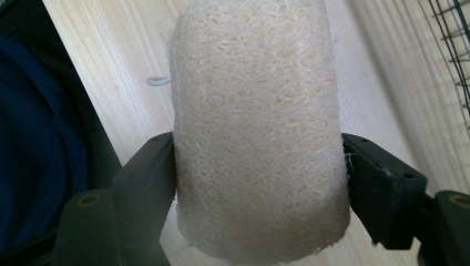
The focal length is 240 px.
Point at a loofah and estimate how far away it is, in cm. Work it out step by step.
Position in the image: (263, 203)
Opposite edges: (174, 135), (339, 127)
Span in pixels = √((339 - 174)² + (135 - 127)²) = 165 px
Actual span ≈ 5.4 cm
Distance = focal length · actual span / span in pixels = 240 · 5.4 / 165 = 7.9 cm
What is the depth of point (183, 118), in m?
0.08
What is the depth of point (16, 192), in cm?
21.5
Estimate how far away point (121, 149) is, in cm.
17.6
